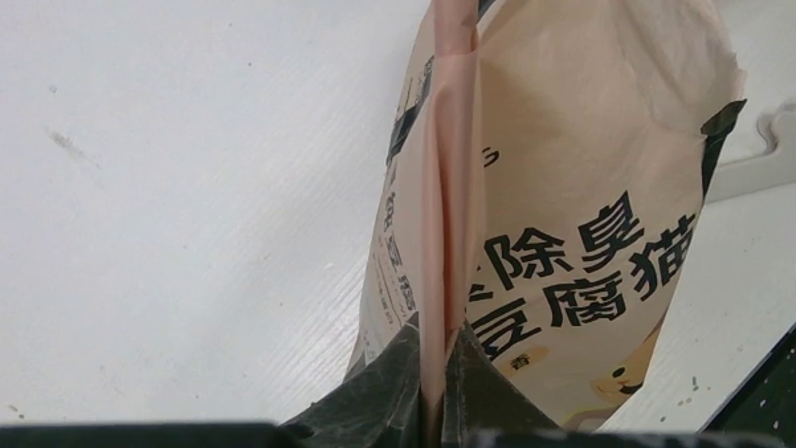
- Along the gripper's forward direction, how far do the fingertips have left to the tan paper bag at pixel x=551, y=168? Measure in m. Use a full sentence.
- The along-axis distance from the fingertips to the tan paper bag at pixel x=551, y=168 works out to 0.033 m.
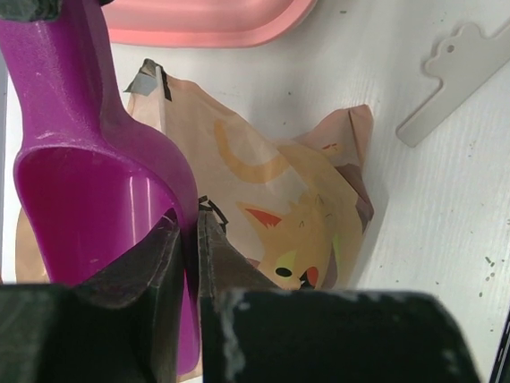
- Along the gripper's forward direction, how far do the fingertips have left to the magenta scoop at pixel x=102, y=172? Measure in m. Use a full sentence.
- The along-axis distance from the fingertips to the magenta scoop at pixel x=102, y=172 works out to 0.012 m.
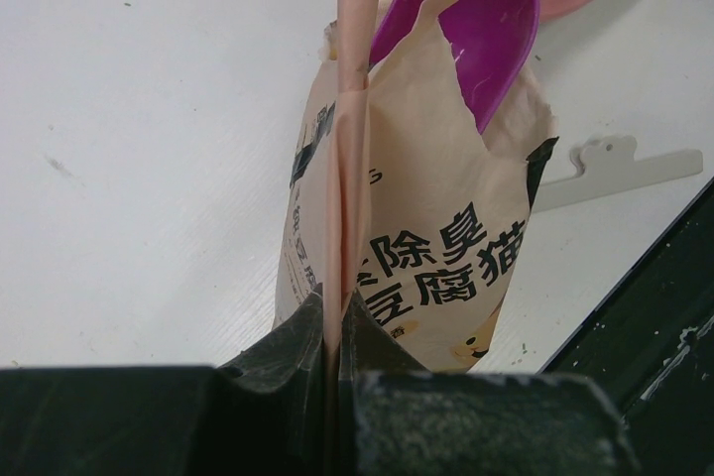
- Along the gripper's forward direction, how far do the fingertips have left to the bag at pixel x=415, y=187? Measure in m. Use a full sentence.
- The along-axis distance from the fingertips to the bag at pixel x=415, y=187 works out to 0.032 m.
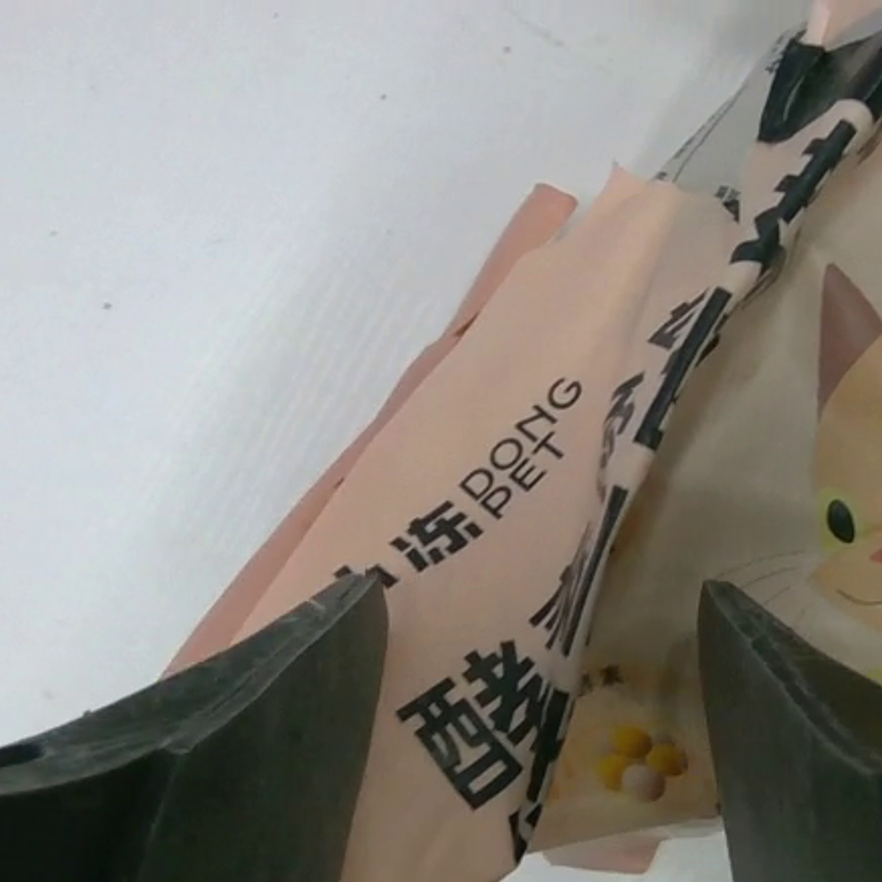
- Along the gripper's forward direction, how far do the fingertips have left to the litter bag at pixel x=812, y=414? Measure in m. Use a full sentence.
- The along-axis distance from the fingertips to the litter bag at pixel x=812, y=414 works out to 0.026 m.
